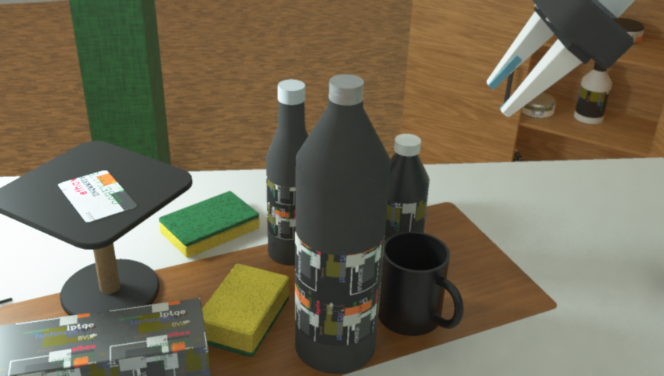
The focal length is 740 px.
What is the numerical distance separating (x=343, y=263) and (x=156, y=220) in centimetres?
39.2

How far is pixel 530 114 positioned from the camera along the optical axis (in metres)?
1.77

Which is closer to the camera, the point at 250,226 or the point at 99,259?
the point at 99,259

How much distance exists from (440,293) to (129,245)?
0.41 meters

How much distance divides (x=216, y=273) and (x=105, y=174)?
18.6 centimetres

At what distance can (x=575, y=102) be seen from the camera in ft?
6.08

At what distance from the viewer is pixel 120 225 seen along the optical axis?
0.73 m

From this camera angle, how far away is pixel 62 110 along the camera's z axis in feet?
8.67

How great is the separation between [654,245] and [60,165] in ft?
2.48

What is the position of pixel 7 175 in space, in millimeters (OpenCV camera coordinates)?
(-990, -37, 2258)

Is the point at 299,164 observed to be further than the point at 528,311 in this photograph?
No

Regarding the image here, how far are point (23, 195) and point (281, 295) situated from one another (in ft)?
0.97

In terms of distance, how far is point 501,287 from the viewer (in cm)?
90.0

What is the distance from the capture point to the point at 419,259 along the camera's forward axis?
853mm

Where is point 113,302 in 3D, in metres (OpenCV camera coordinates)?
(-0.249, 0.131, 0.843)

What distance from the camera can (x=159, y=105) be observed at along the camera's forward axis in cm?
208.6

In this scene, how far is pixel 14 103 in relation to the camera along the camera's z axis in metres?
2.68

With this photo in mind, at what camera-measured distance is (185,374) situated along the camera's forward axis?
714 mm

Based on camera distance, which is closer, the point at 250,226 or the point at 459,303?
the point at 459,303

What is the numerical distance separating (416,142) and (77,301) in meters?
0.43

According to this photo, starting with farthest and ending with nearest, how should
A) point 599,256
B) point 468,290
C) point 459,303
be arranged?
point 599,256 > point 468,290 > point 459,303

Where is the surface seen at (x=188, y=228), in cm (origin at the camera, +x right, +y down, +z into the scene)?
(-18.3, 5.1, 94.2)

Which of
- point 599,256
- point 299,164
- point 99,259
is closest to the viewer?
point 299,164
